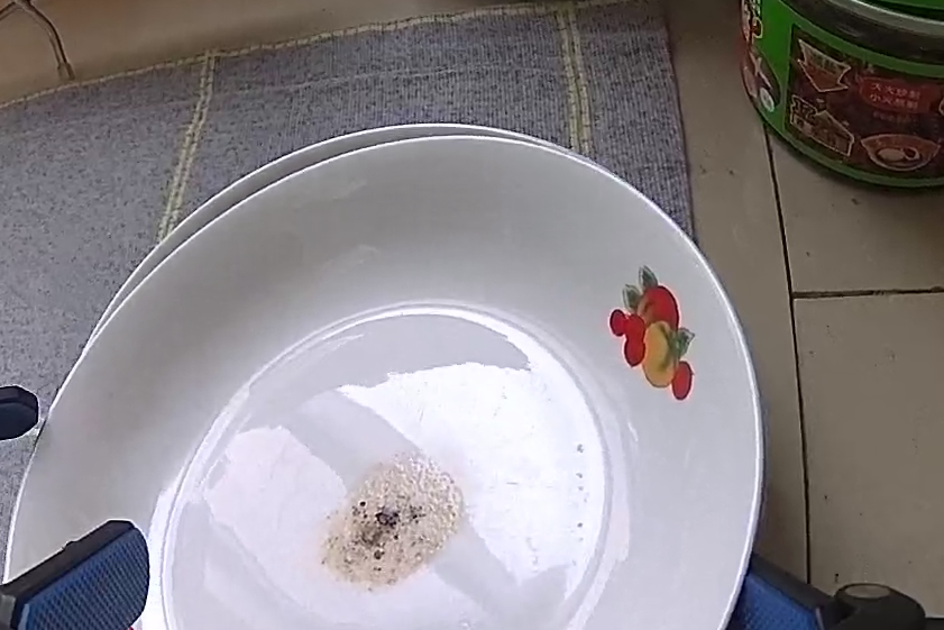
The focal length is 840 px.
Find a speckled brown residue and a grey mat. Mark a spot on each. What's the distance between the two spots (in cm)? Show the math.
Speckled brown residue: pixel (393, 527), depth: about 17.2 cm
Grey mat: pixel (23, 199), depth: about 32.2 cm
Offset in the image plane: about 19.1 cm
Depth offset = 32.2 - 17.2 = 15.0 cm
Straight-line distance = sqrt(offset in the image plane^2 + depth offset^2) = sqrt(19.1^2 + 15.0^2) = 24.3 cm
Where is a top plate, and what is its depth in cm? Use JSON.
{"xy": [449, 379], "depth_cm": 18.1}
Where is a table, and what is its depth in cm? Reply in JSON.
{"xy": [898, 379], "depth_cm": 19.5}
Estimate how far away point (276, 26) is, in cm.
32.1
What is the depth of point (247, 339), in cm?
20.3
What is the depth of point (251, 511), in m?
0.186
